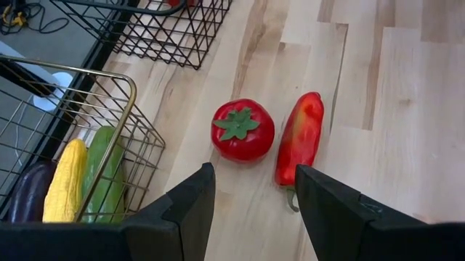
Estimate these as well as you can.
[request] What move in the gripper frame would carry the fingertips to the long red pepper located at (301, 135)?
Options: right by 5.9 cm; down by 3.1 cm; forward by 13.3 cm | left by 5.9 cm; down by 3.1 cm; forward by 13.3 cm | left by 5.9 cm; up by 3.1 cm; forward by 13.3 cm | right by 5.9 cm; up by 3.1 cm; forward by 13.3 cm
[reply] right by 5.9 cm; down by 3.1 cm; forward by 13.3 cm
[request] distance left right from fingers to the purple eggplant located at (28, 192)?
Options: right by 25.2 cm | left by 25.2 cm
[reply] left by 25.2 cm
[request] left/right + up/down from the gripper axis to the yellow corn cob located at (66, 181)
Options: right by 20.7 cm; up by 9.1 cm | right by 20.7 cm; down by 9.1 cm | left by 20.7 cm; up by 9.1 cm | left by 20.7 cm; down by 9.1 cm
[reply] left by 20.7 cm; down by 9.1 cm
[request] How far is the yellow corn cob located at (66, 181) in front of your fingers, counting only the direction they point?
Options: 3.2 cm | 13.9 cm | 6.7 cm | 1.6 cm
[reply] 13.9 cm
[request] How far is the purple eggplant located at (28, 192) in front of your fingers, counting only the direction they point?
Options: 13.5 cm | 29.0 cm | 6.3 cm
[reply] 13.5 cm
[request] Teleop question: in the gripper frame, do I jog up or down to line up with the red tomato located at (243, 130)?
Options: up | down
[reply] down
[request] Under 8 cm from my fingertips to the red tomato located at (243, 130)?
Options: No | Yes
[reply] No
